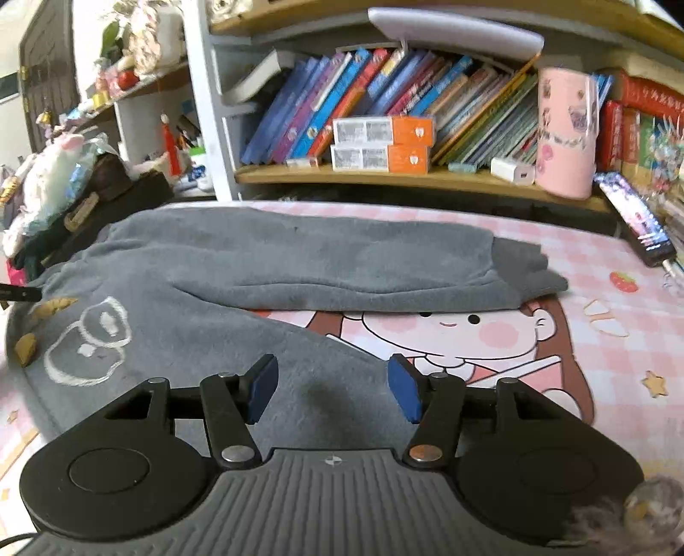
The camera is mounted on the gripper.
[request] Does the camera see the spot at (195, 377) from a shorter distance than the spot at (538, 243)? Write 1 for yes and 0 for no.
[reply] 1
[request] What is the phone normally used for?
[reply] It is normally used for calling, messaging and running apps.
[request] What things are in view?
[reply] There is a grey garment, a pink checked tabletop, a shelf of books, orange and white boxes, a pink cup, a phone and a black gripper.
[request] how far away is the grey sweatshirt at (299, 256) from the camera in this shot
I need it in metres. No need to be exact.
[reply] ~0.28 meters
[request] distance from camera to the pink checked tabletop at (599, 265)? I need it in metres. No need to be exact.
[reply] ~0.24 meters
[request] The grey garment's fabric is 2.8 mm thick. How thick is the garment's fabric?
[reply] The garment's fabric is 2.8 mm thick.
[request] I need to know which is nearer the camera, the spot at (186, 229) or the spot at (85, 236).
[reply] the spot at (186, 229)
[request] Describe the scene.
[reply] A grey long-sleeved garment is spread out on a table with a pink checked, cartoon-printed surface. Behind it is a shelf packed with books, with a pink cup and some orange and white boxes, and a phone stands on the right. Black gripper jaws reach in from the bottom of the view.
